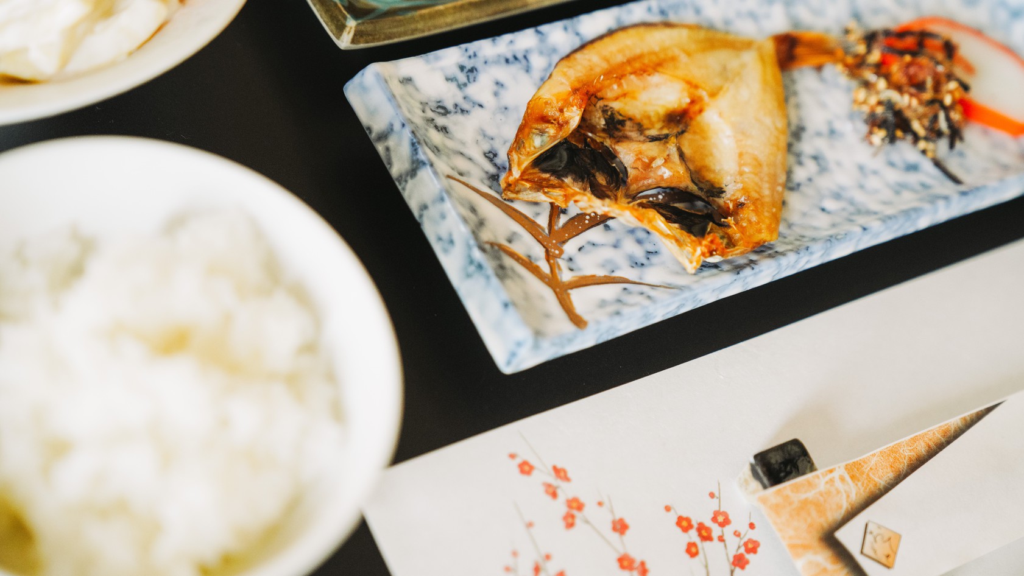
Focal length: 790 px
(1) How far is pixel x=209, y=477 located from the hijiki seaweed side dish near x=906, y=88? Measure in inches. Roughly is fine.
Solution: 9 inches.
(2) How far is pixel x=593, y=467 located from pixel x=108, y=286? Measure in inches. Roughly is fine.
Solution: 4 inches.
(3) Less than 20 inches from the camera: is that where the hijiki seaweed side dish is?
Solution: Yes.
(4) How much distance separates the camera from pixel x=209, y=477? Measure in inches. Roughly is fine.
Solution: 5 inches.
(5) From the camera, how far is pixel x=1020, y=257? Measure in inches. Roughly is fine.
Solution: 9 inches.
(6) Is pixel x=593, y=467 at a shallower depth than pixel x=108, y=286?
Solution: No.
